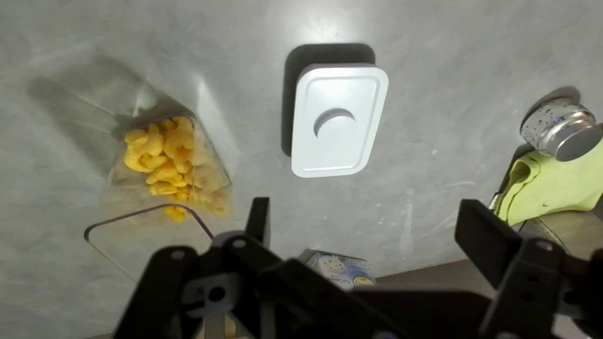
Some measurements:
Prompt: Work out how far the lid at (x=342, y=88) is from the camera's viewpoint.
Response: 38.2 centimeters from the camera.

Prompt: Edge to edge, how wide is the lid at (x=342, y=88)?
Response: I'd put it at 10.7 centimeters.

